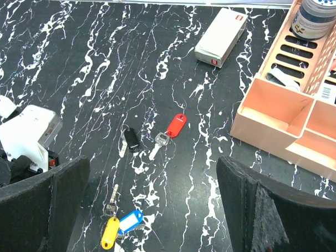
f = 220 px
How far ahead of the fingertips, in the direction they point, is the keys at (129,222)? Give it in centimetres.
3.3cm.
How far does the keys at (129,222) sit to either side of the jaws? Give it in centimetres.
Maybe 4.6cm left.
